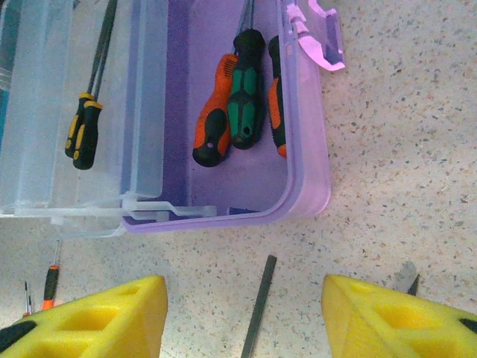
How far away along the pointing direction is the orange-black screwdriver at x=276, y=95 from the gripper fingertips in cm? Answer in JSON.
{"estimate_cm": 14.4}
quick check: the orange-black screwdriver at x=276, y=95 left or right of the tool tip
Answer in JSON.
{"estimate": "right"}
Using the camera on my hand, how far up or down is the orange-black screwdriver at x=276, y=95 from where I point in cm? Answer in JSON. Use signs: + is down.
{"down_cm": -3.6}
Which side would I find the orange-handled at x=212, y=128 on relative to my fingers, left or right? Answer in JSON.
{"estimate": "left"}
Q: Based on the wrist camera image, which vertical direction must the end effector shift to point directly at the green-handled at x=246, y=108? Answer in JSON.
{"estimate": "up"}
